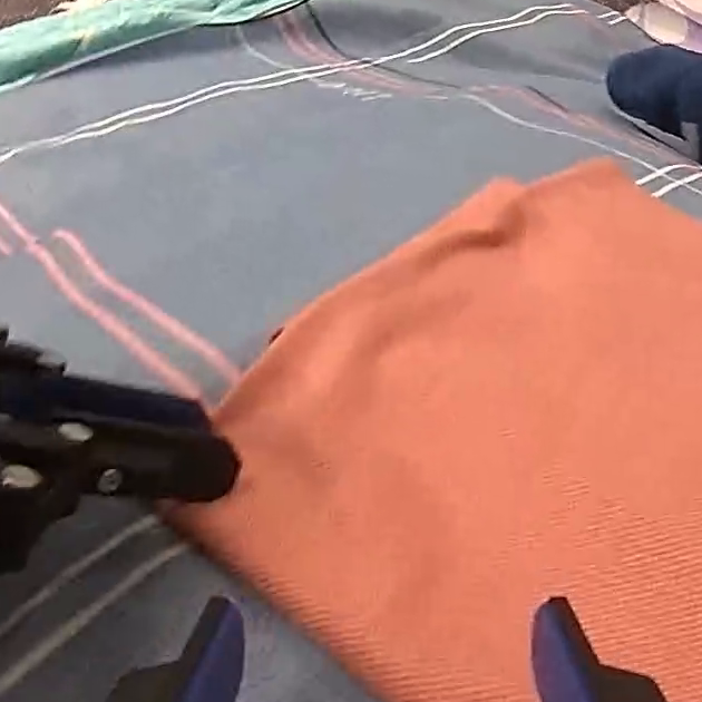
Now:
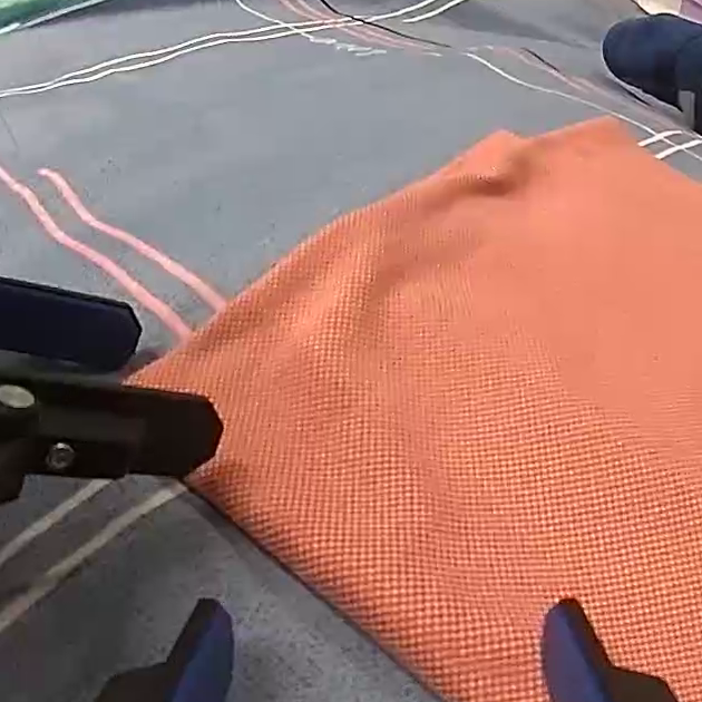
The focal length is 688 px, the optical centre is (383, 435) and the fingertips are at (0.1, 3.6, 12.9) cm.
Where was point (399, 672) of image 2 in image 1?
out of view
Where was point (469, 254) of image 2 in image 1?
[465, 307]
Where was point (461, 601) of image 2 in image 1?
[451, 644]
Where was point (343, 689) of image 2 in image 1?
out of view
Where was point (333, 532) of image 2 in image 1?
[331, 581]
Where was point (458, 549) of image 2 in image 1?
[448, 596]
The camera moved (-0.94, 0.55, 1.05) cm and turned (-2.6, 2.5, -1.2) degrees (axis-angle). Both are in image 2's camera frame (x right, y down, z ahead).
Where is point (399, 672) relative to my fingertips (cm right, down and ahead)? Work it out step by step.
Match in image 1: out of view, so can't triangulate
Depth by eye ≈ 13.4 cm
Right of the camera ≈ 0.3 cm
Down from the camera ≈ 4.8 cm
From the fingertips = (right, down, depth) - fingertips = (0.3, 4.8, 13.4) - (0.1, 3.6, 12.9) = (0.2, 1.2, 0.5) cm
Between the fingers? maybe
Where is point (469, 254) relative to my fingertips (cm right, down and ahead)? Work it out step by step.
Match in image 1: (465, 307)
Lens distortion: small
With the camera's turn undone = (465, 307) rotated by (2.6, -2.5, 1.2) degrees = (438, 276)
Parallax in x = 438 - 469 = -31 px
Pixels from centre = 438 - 383 = 55 px
Depth = (focal length * move right - pixels from centre * move ahead) / parallax = (688 * (-0.94) - 55 * 1.05) / (-31) = (-646.72 - 57.75) / (-31) = -704.47 / (-31) = 22.7 cm
Right of the camera ≈ 2.9 cm
Down from the camera ≈ -6.2 cm
From the fingertips = (right, down, depth) - fingertips = (2.9, -6.2, 22.7) - (0.1, 3.6, 12.9) = (2.8, -9.8, 9.8) cm
Between the fingers? no
